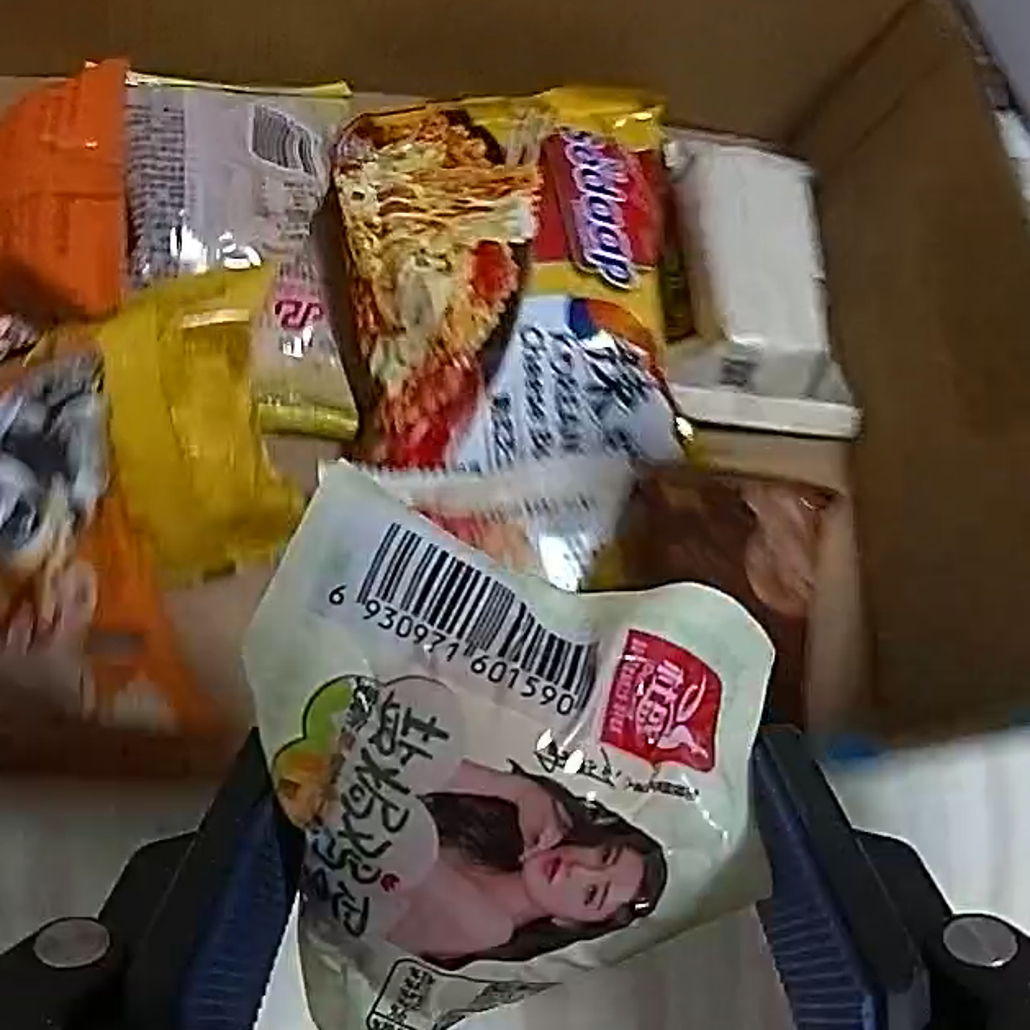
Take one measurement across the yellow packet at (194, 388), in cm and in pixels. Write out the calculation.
Physical span: about 7.8 cm
Edge pixels: (179, 277), (221, 572)
Span in pixels = sqrt((221 - 179)^2 + (572 - 277)^2) = 298 px
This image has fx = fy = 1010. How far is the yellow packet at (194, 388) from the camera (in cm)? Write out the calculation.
Depth = focal length * physical span / span in pixels = 1010 * 7.8 / 298 = 26.4 cm
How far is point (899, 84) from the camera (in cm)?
30.7
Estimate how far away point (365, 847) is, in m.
0.103
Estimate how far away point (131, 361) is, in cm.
23.1
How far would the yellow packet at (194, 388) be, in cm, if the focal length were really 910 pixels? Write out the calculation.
Depth = focal length * physical span / span in pixels = 910 * 7.8 / 298 = 23.8 cm
